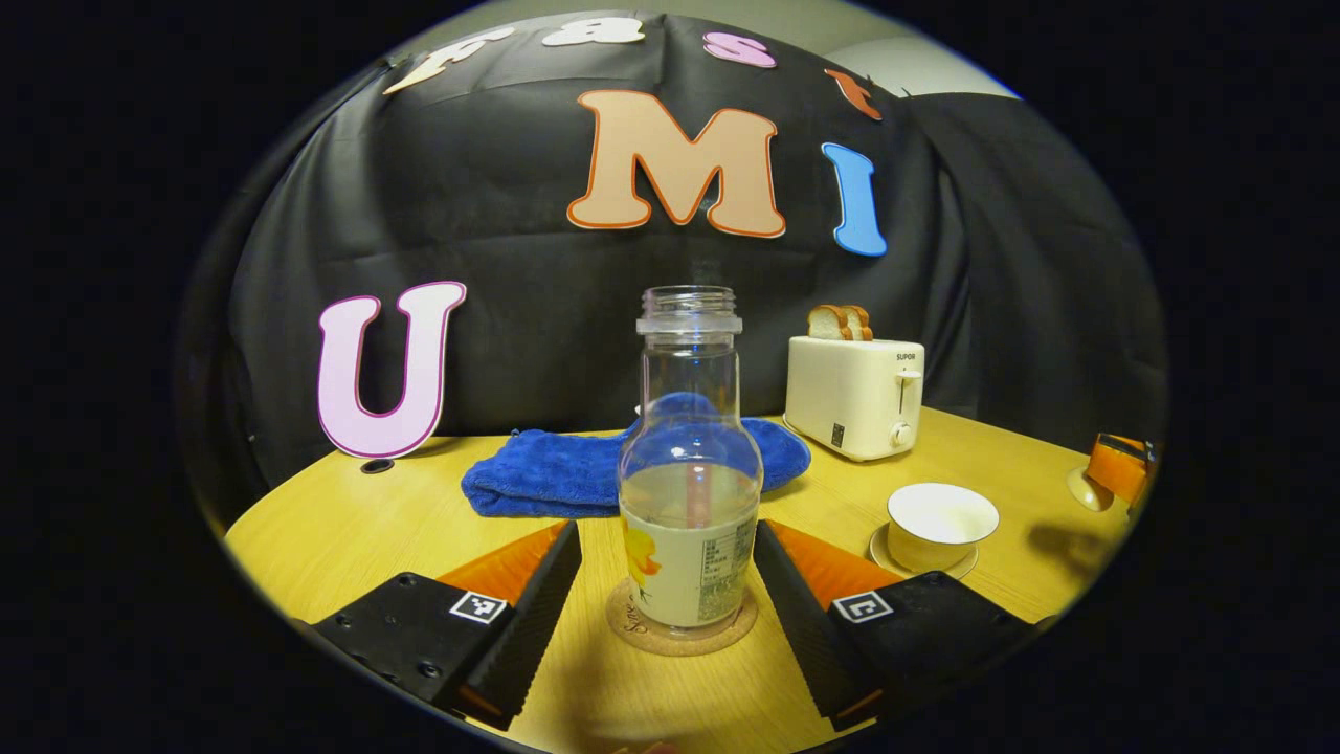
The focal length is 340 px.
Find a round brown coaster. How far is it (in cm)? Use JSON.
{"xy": [630, 629], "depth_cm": 14.4}
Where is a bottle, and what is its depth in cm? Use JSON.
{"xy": [691, 462], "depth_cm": 11.2}
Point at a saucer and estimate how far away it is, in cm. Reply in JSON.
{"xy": [876, 553], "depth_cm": 18.5}
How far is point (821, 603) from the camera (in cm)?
7.3
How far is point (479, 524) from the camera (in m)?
0.26
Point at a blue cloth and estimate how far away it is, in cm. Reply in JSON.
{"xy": [551, 474], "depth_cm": 31.1}
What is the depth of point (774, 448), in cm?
35.0
